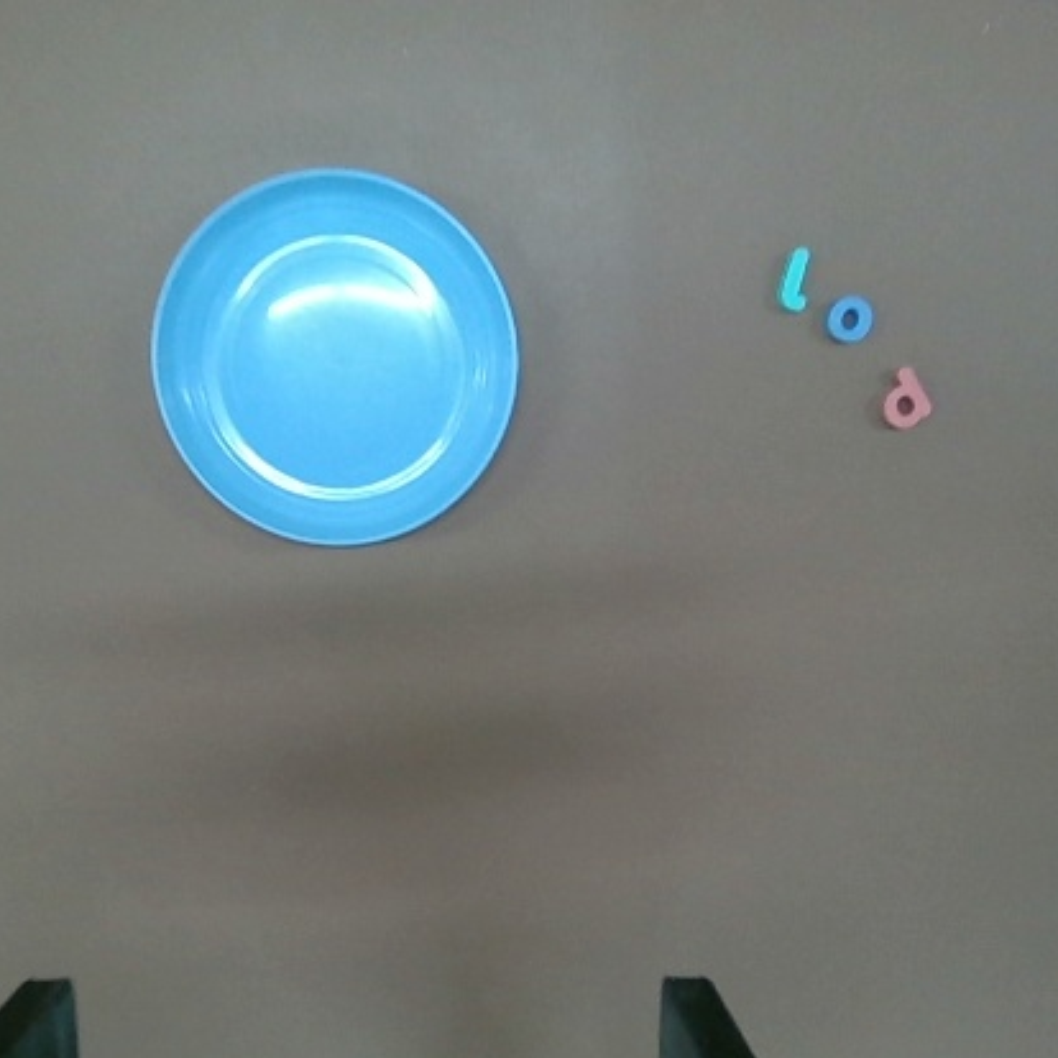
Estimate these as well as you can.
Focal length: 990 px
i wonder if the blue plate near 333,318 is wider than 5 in yes
